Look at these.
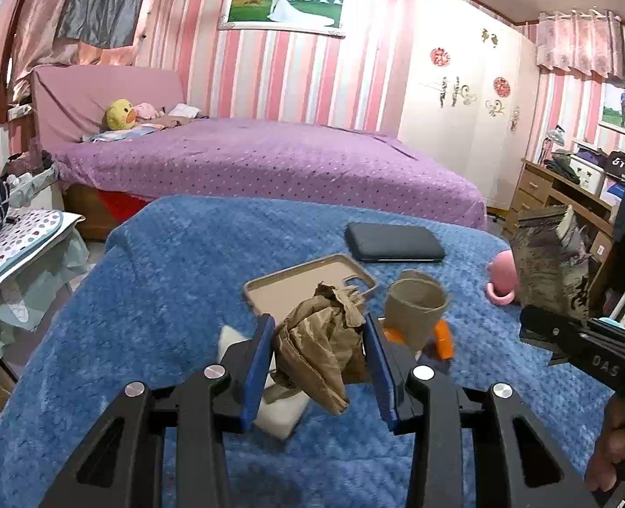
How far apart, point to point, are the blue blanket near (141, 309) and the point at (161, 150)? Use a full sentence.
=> As the crow flies, the blue blanket near (141, 309) to the point at (161, 150) is 0.962m.
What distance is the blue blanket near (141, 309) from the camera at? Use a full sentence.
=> The blue blanket near (141, 309) sits 0.226m from the camera.
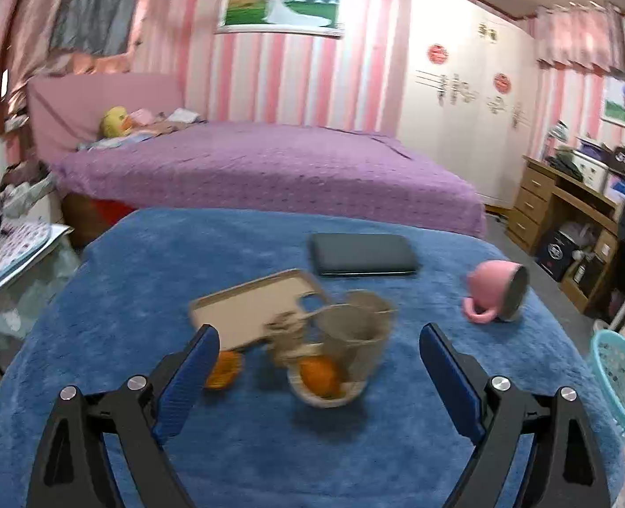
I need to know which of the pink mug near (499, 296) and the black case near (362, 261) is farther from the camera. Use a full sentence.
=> Comparing the pink mug near (499, 296) with the black case near (362, 261), the object at greater depth is the black case.
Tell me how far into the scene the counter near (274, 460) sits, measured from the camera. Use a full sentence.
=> Along the camera's viewing axis, the counter near (274, 460) is 0.150m out.
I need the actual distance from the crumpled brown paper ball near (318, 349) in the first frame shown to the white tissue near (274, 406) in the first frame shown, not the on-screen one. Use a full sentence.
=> The actual distance between the crumpled brown paper ball near (318, 349) in the first frame shown and the white tissue near (274, 406) in the first frame shown is close to 0.093m.
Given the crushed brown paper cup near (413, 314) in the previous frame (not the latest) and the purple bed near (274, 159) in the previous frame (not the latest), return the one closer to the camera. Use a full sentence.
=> Of the crushed brown paper cup near (413, 314) in the previous frame (not the latest) and the purple bed near (274, 159) in the previous frame (not the latest), the lower depth value goes to the crushed brown paper cup.
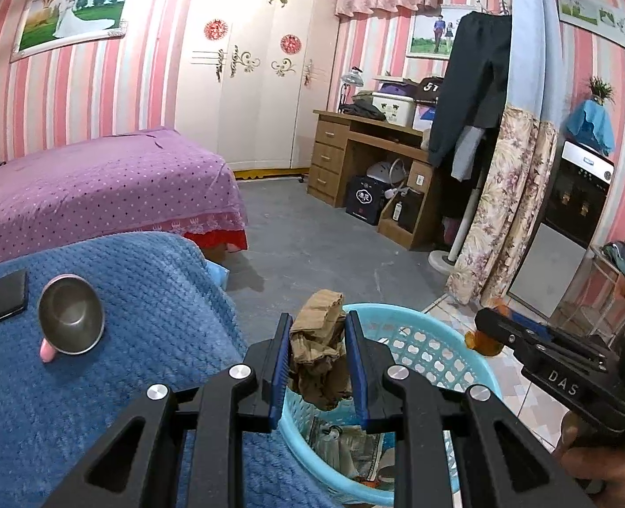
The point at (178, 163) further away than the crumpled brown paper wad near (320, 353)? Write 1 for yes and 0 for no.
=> 1
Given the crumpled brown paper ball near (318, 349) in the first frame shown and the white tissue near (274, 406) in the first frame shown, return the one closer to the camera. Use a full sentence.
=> Looking at the crumpled brown paper ball near (318, 349) in the first frame shown and the white tissue near (274, 406) in the first frame shown, the camera sits closer to the crumpled brown paper ball.
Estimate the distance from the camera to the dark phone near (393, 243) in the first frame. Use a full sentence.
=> From the look of it, the dark phone near (393, 243) in the first frame is 0.387m from the camera.
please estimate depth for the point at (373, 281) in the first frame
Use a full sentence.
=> Relative to the camera, the point at (373, 281) in the first frame sits at a depth of 0.318m.
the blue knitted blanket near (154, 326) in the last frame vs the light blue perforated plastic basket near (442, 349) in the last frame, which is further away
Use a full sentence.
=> When the blue knitted blanket near (154, 326) in the last frame and the light blue perforated plastic basket near (442, 349) in the last frame are compared by camera distance, the farther is the light blue perforated plastic basket.
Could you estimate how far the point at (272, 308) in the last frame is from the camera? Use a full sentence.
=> The distance between the lens and the point at (272, 308) in the last frame is 1.026m.
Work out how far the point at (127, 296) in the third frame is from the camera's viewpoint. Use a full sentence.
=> From the look of it, the point at (127, 296) in the third frame is 0.264m from the camera.
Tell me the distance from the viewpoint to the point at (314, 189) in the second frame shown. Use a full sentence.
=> In camera coordinates, the point at (314, 189) in the second frame shown has a depth of 0.951m.
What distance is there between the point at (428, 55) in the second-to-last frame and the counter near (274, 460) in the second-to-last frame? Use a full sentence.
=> The segment joining the point at (428, 55) in the second-to-last frame and the counter near (274, 460) in the second-to-last frame has a length of 2.606m.
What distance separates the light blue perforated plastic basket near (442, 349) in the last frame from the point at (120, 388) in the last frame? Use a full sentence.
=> The estimated distance from the point at (120, 388) in the last frame to the light blue perforated plastic basket near (442, 349) in the last frame is 0.365m.
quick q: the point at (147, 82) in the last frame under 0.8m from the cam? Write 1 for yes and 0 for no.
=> 0
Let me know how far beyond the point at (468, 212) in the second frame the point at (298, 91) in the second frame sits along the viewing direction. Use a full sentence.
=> The additional distance from the camera to the point at (298, 91) in the second frame, beyond the point at (468, 212) in the second frame, is 1.431m.
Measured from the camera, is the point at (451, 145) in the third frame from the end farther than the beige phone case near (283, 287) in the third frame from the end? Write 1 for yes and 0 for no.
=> 1
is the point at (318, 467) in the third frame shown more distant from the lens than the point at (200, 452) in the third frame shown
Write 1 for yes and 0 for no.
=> 1
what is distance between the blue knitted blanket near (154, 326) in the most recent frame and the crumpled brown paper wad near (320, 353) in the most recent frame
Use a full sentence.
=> Taking depth into account, the blue knitted blanket near (154, 326) in the most recent frame and the crumpled brown paper wad near (320, 353) in the most recent frame are 0.216m apart.
